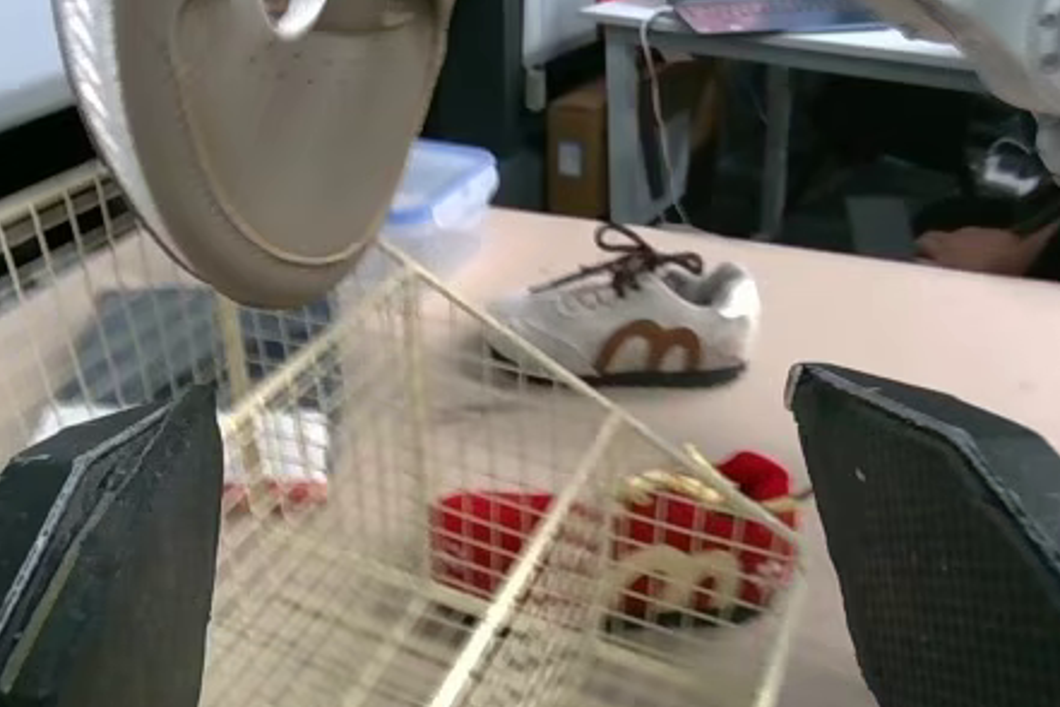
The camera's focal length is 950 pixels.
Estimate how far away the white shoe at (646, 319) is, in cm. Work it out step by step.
Real span ≈ 12.2 cm
Endpoints: (547, 284), (749, 355)
Span in the image = √((749 − 547)² + (355 − 284)²) = 214 px
Depth = focal length × real span ÷ span in the image = 950 × 12.2 ÷ 214 = 54.2 cm
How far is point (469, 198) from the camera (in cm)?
64.9
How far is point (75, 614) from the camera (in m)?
0.063
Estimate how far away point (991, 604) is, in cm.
6.7
